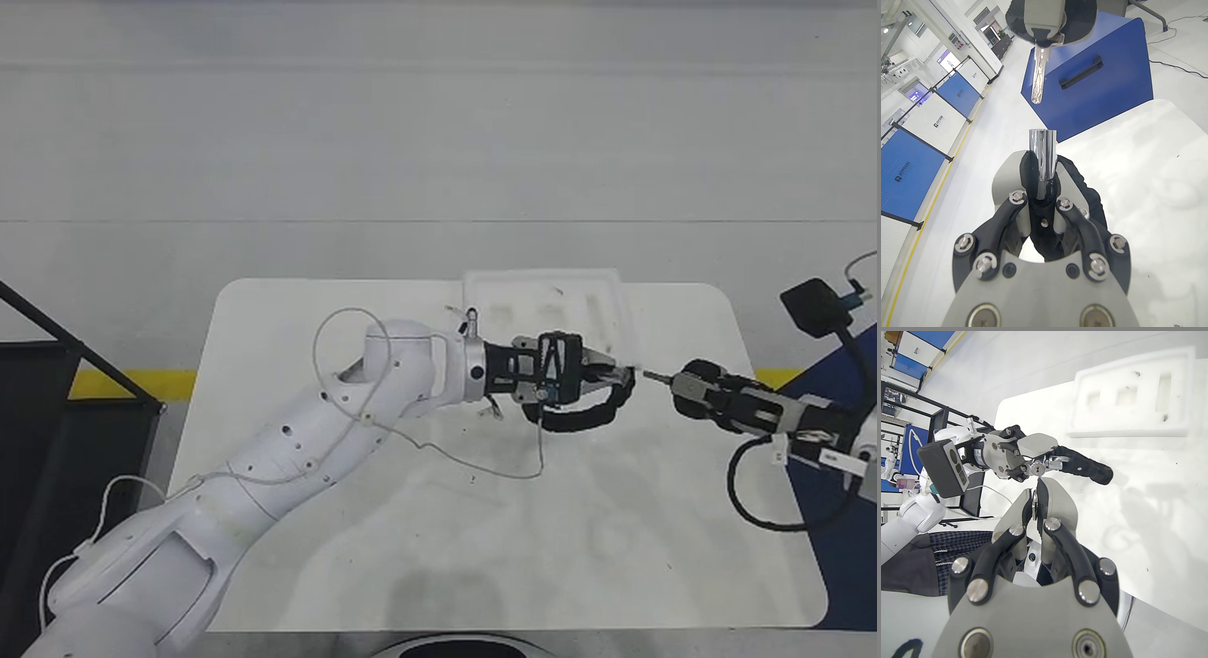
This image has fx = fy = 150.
### Estimate the camera's range to the lock at pixel <1042, 155>. Use m.
The camera's distance to the lock at pixel <1042, 155> comes out to 0.11 m.

### When you look at this picture and think about how far things are from the camera, which would you say is nearer, point <950, 127> or point <884, 221>?
When point <950, 127> and point <884, 221> are compared by distance to the camera, the closer is point <884, 221>.

### What is the depth value of point <1043, 106>, in m?
The distance from the camera to point <1043, 106> is 0.55 m.

### Point <1110, 185> is how far from the camera, in m?
The range from the camera to point <1110, 185> is 0.38 m.

### How far away does point <945, 266> sit from the point where this was shot, in m?
Point <945, 266> sits 1.43 m from the camera.

### Which one is closer to the lens, point <920, 64> or point <963, 230>, in this image?
From the camera's viewpoint, the closer of point <920, 64> and point <963, 230> is point <963, 230>.

### How far is it from point <884, 221> over to the lock at pixel <1042, 155>, in m?
In the real scene, point <884, 221> and the lock at pixel <1042, 155> are separated by 3.03 m, point to point.

